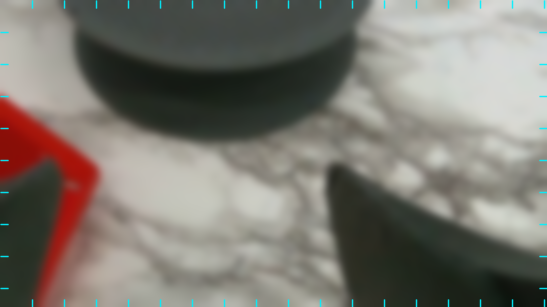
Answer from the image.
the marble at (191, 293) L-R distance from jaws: left: 0.4 cm
